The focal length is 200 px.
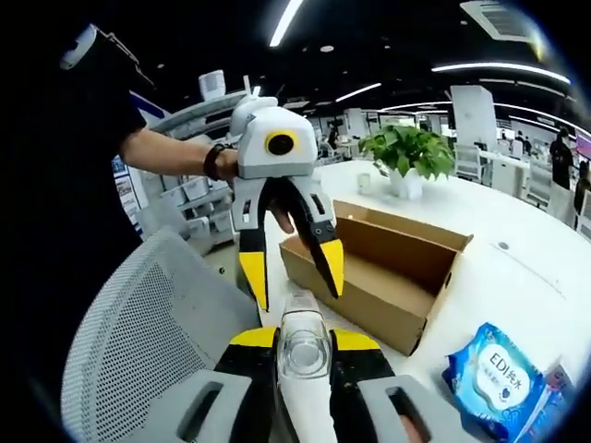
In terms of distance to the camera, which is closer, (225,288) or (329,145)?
(225,288)

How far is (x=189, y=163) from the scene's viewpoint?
25.3cm

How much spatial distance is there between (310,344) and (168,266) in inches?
9.75

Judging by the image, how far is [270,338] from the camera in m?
0.088

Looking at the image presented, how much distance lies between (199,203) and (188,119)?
125.0cm

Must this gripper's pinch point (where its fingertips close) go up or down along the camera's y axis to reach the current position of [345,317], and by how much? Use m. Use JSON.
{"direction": "down", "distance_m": 0.075}

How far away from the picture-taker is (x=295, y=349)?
0.084m

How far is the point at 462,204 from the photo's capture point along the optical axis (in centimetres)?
56.4

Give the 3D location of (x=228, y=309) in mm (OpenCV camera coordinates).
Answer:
(-128, 122, 297)

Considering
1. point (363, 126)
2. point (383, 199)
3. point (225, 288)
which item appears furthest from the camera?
point (363, 126)

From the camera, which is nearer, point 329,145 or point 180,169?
point 180,169

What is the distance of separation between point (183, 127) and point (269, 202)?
342.6 cm

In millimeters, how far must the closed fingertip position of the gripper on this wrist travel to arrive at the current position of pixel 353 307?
155

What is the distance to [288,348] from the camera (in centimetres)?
8.5

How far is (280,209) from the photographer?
0.701 feet

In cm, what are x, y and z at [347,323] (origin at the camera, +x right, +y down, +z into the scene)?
(6.9, 13.7, 28.4)

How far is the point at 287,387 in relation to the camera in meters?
0.204

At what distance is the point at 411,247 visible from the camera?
0.313 meters

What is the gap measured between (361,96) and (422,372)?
674.4 centimetres

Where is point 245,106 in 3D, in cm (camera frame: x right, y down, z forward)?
(-5.6, -12.4, 14.8)

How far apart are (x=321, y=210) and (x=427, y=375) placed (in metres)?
0.250

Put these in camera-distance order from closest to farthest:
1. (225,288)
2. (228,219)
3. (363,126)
(225,288)
(228,219)
(363,126)

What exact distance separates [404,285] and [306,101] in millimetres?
6122

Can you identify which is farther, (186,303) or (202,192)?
(202,192)

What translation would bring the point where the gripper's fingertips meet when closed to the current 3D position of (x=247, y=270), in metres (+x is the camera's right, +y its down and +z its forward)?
(-0.057, -0.028, 0.023)

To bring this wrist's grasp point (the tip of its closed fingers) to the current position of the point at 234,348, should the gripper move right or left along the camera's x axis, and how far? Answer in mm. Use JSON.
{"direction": "left", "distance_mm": 43}

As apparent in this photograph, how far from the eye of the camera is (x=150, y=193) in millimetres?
1851
